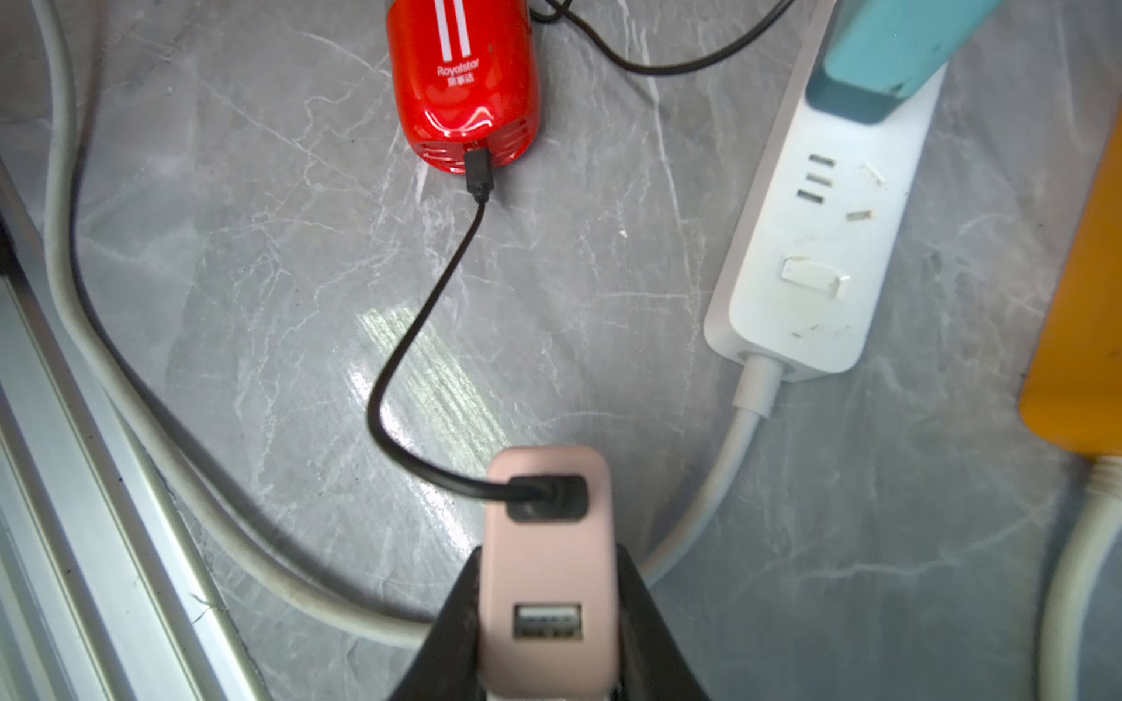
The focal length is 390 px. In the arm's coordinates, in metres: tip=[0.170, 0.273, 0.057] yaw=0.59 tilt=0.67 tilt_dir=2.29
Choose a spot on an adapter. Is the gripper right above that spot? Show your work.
Adapter: at (533, 547)
Going straight down, the gripper lands at: (551, 566)
Offset right in the picture ≈ -0.001 m
Offset up in the picture ≈ 0.010 m
Picture right, in the arm's axes = (cos(yaw), sin(yaw)) = (cos(0.59), sin(0.59)) = (0.831, 0.556)
Picture up, in the arm's axes = (-sin(yaw), cos(yaw)) = (-0.556, 0.831)
Move = offset right × picture right + offset up × picture up = -0.001 × (0.831, 0.556) + 0.010 × (-0.556, 0.831) = (-0.006, 0.008) m
Goal = tip + move = (0.170, 0.273) + (-0.006, 0.008) = (0.164, 0.281) m
Distance to move = √((-0.006)² + 0.008²) = 0.010 m
Lined up (within 0.02 m)? 0.010 < 0.02, so yes
